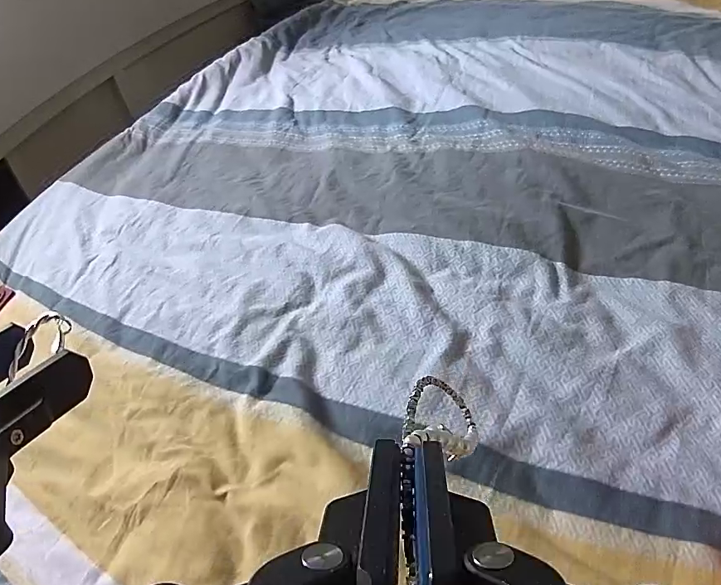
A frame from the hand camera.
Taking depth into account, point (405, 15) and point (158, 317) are 991 mm apart.
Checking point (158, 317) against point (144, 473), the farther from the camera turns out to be point (158, 317).
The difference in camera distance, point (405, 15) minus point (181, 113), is 207 mm.
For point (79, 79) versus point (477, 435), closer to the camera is point (477, 435).
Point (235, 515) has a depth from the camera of 299 mm.
